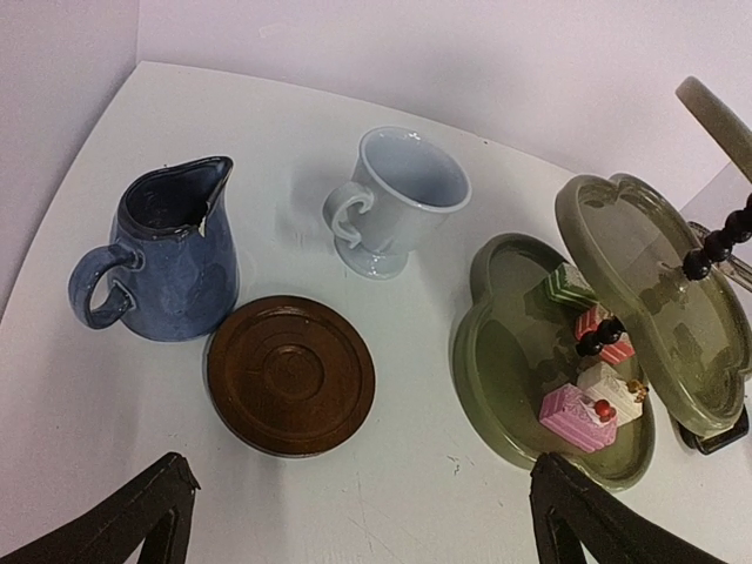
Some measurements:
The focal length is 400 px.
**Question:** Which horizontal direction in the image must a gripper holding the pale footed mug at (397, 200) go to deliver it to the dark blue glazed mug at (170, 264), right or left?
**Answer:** left

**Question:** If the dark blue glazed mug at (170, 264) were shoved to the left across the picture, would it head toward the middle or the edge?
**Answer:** the edge

